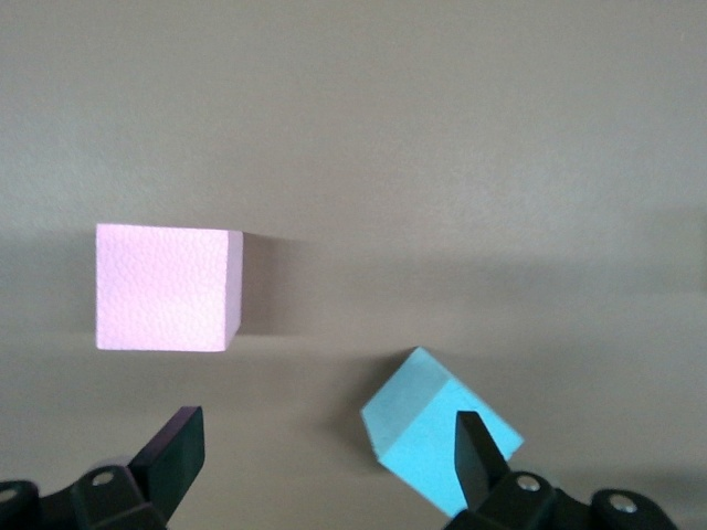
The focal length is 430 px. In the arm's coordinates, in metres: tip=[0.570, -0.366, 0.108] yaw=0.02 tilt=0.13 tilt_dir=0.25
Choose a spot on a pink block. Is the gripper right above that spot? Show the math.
Pink block: at (166, 288)
Spot straight below the gripper: (318, 356)
Gap right in the picture ≈ -0.073 m
Gap up in the picture ≈ 0.052 m
Picture right, in the arm's axes = (cos(yaw), sin(yaw)) = (cos(0.02), sin(0.02)) = (1.000, 0.020)
Picture up, in the arm's axes = (-sin(yaw), cos(yaw)) = (-0.020, 1.000)
Move = gap right × picture right + gap up × picture up = -0.073 × (1.000, 0.020) + 0.052 × (-0.020, 1.000) = (-0.074, 0.051) m
Target = tip + move = (0.570, -0.366) + (-0.074, 0.051) = (0.496, -0.315) m
Distance to move = √((-0.074)² + 0.051²) = 0.090 m
Lined up (within 0.02 m)? 0.090 ≥ 0.02, so no
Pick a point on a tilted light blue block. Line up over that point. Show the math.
Tilted light blue block: at (425, 425)
Spot straight below the gripper: (318, 356)
Gap right in the picture ≈ 0.054 m
Gap up in the picture ≈ -0.025 m
Picture right, in the arm's axes = (cos(yaw), sin(yaw)) = (cos(0.02), sin(0.02)) = (1.000, 0.020)
Picture up, in the arm's axes = (-sin(yaw), cos(yaw)) = (-0.020, 1.000)
Move = gap right × picture right + gap up × picture up = 0.054 × (1.000, 0.020) + (-0.025) × (-0.020, 1.000) = (0.054, -0.024) m
Target = tip + move = (0.570, -0.366) + (0.054, -0.024) = (0.624, -0.390) m
Distance to move = √(0.054² + (-0.024)²) = 0.059 m
Lined up before moving (within 0.02 m)? 0.059 ≥ 0.02, so no
